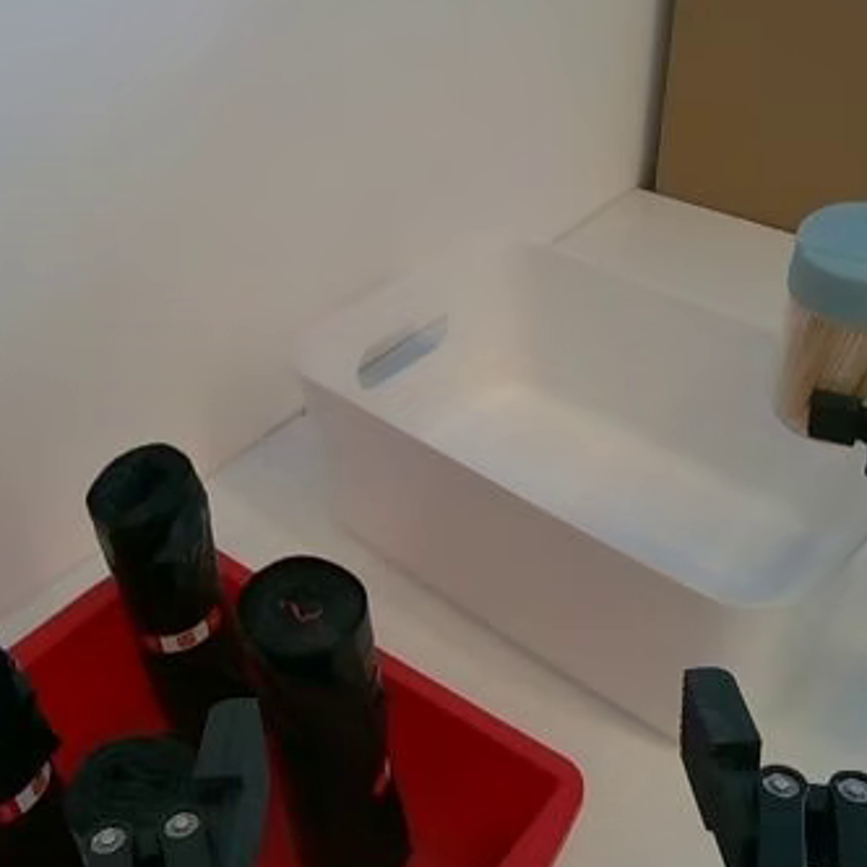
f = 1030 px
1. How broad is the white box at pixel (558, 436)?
21.7 cm
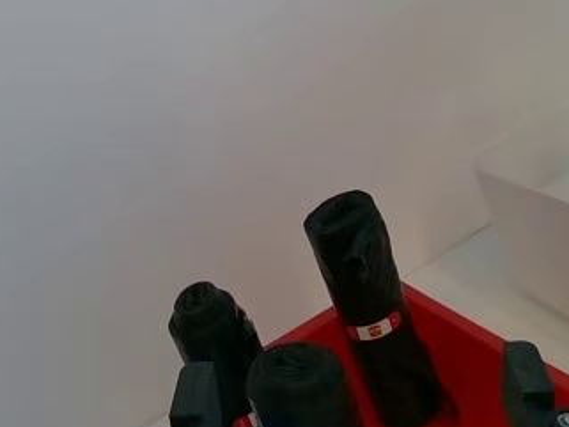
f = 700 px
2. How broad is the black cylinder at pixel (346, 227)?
3.9 cm
